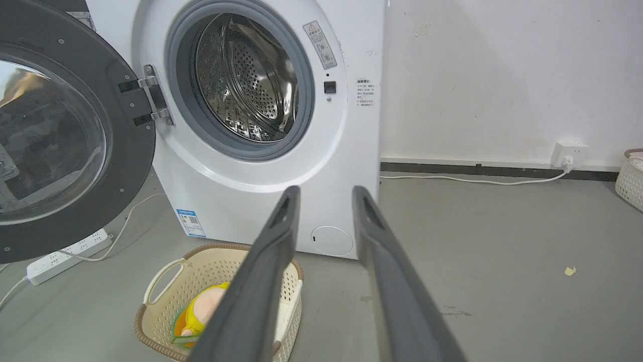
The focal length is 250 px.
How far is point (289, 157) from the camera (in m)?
0.567
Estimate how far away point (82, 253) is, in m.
0.796
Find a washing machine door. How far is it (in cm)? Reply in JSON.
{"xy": [61, 146], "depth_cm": 43.2}
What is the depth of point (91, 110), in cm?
45.2
